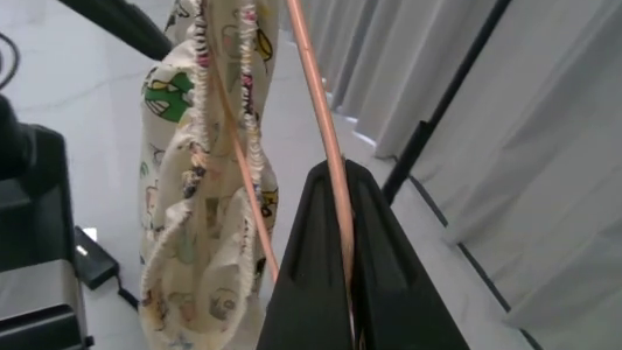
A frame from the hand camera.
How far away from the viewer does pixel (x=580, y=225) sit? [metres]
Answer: roughly 1.22 m
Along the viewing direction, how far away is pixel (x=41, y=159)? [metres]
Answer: roughly 0.43 m
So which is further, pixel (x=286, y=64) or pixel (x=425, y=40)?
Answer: pixel (x=286, y=64)
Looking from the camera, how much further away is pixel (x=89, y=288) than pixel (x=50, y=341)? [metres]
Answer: roughly 0.77 m
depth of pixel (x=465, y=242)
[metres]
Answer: roughly 1.59 m
